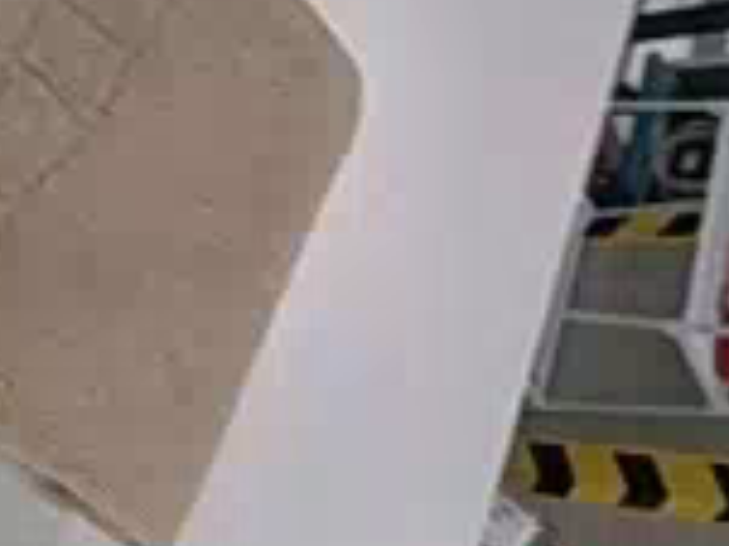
Need depth of the surface at x=50, y=70 from the camera. Round it. 26 cm
How much more distant from the viewpoint is the surface at x=378, y=422 than the surface at x=142, y=451? Round it. 19 cm
What's the depth to the surface at x=407, y=432? Round it. 50 cm
